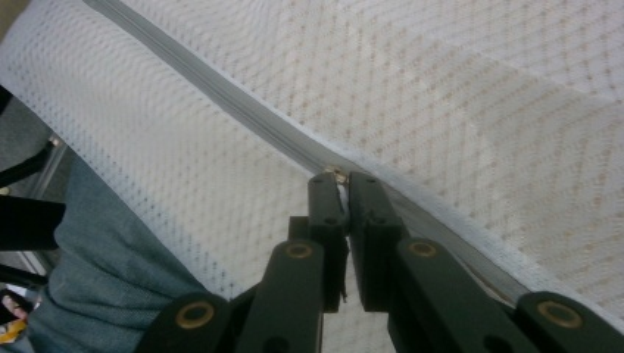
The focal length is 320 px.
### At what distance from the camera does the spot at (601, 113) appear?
127 mm

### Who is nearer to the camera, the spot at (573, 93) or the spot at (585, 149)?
the spot at (585, 149)

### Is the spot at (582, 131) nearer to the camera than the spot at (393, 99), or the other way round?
the spot at (582, 131)

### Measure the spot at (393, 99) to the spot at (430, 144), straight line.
30 mm

